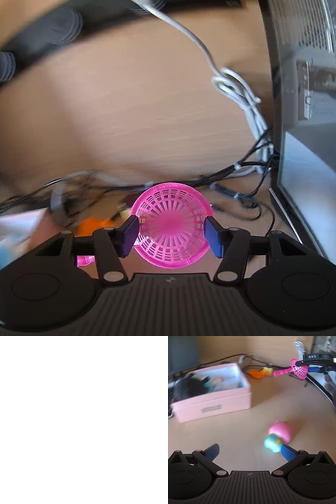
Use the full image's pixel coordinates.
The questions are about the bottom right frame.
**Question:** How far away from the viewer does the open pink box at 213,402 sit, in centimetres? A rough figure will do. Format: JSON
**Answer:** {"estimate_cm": 20}

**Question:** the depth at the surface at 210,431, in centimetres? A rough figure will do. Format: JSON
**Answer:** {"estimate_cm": 21}

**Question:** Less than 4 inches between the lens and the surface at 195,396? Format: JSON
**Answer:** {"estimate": false}

